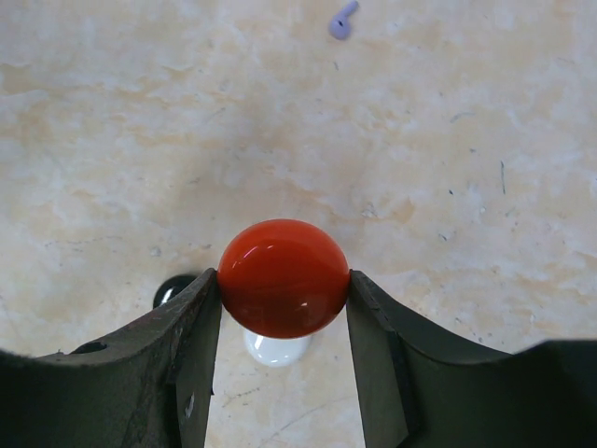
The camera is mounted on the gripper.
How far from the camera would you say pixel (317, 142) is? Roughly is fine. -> Looks like 28 centimetres.
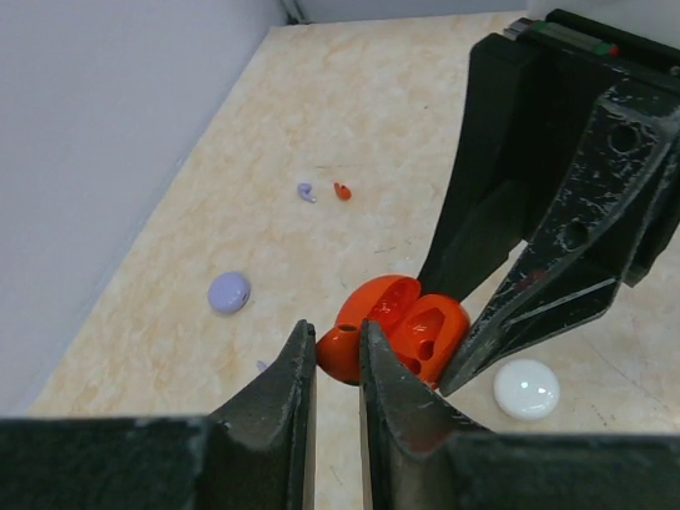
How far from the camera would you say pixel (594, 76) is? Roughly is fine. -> Looks like 14 centimetres.
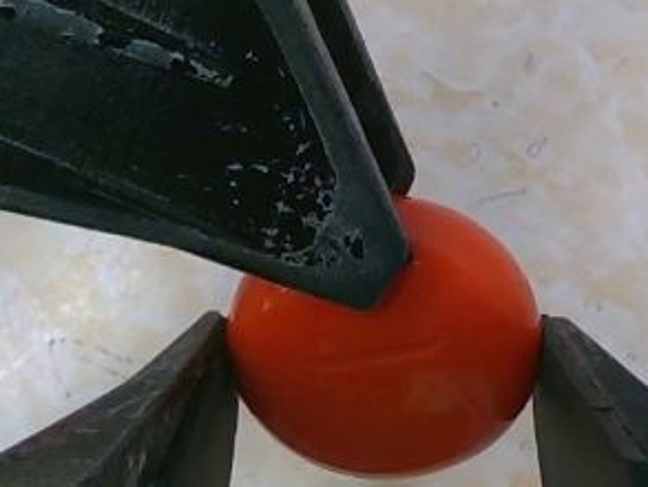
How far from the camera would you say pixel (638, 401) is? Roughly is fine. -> Looks like 10 centimetres.
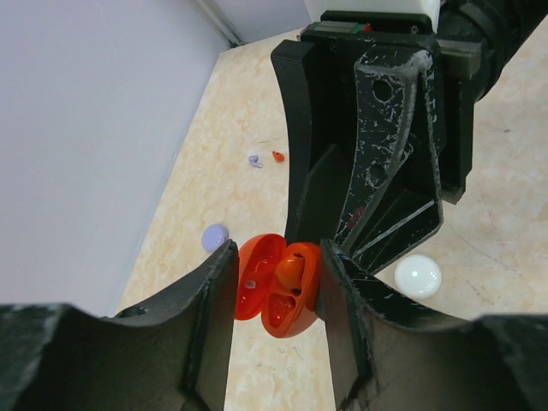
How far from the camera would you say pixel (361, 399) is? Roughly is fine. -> Looks like 7 centimetres.
